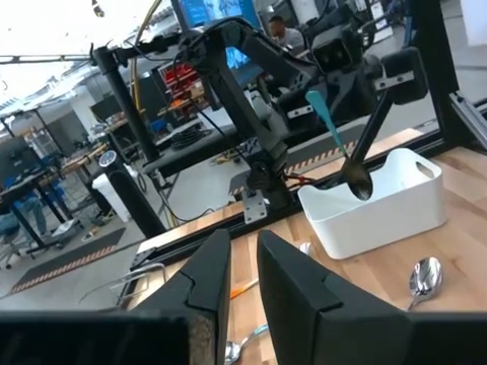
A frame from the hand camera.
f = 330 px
To start with the rightmost of the two items in the image, which should the arm pick up, the teal handle located at (314, 96) or the spoon located at (426, 279)? Answer: the spoon
In the camera image, which way does the gripper travel when it goes straight from the spoon located at (426, 279) over to the teal handle located at (314, 96): left or right? Answer: left
